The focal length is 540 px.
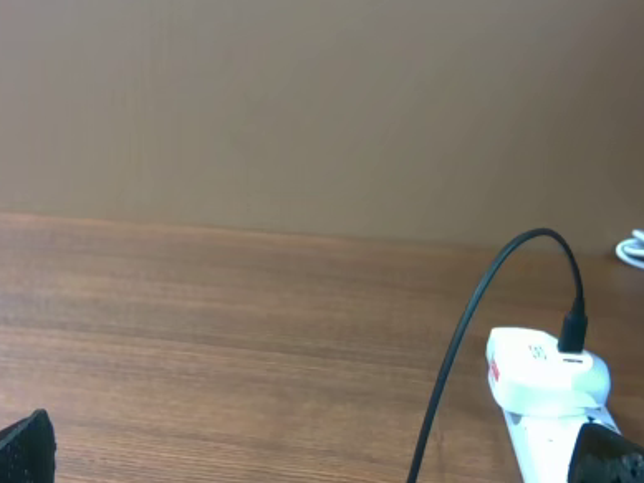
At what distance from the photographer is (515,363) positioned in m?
0.340

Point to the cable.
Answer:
(437, 382)

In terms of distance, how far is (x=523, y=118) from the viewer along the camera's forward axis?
0.562 meters

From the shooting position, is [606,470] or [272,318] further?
[272,318]

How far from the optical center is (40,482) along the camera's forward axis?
8.9 centimetres

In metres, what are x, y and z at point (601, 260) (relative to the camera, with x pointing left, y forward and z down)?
(-0.319, 0.615, 0.022)

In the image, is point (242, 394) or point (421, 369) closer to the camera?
point (242, 394)

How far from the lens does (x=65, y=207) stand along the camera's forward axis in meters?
0.636

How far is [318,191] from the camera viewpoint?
1.998ft

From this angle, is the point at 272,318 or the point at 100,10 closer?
the point at 272,318

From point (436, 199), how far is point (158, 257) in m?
0.309

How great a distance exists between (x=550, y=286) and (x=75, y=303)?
0.457 metres

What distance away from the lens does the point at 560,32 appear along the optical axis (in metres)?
0.524

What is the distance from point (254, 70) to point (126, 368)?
1.063 feet

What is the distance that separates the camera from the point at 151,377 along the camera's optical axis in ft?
1.272

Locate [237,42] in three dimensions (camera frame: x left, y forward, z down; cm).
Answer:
(8.6, 54.5, -20.2)

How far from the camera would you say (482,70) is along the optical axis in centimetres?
54.4

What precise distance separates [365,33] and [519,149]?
0.204m
